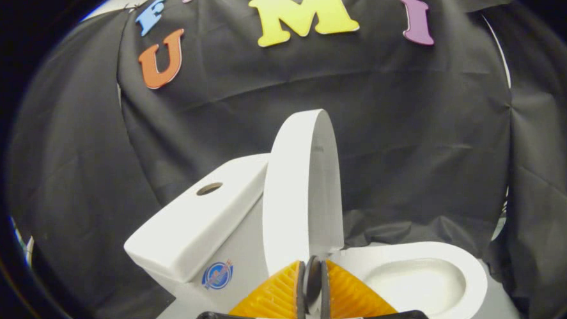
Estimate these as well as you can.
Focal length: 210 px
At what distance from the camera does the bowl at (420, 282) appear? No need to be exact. 32 cm
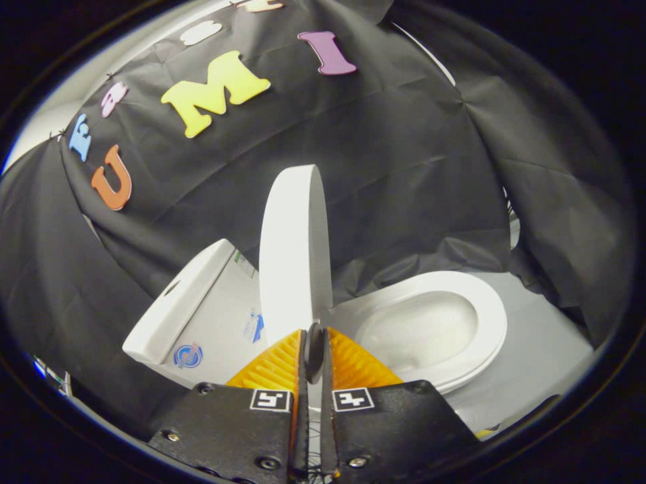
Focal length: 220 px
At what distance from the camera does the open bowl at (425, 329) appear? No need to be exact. 41 cm
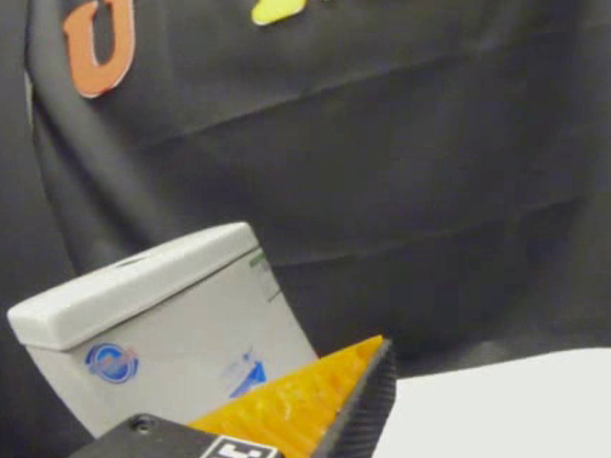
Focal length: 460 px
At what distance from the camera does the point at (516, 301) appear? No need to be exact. 101 cm
